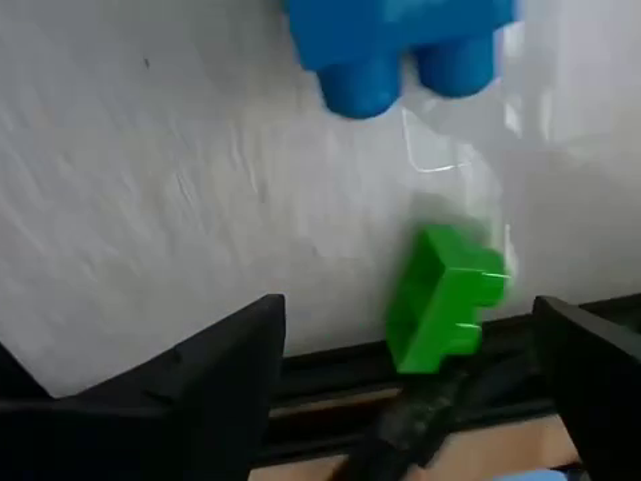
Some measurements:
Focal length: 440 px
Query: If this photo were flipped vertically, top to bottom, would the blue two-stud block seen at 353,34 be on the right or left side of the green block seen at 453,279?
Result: Left.
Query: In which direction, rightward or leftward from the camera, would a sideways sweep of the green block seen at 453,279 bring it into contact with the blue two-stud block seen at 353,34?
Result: Leftward.
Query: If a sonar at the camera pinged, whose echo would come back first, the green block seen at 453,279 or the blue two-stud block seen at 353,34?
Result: The blue two-stud block.
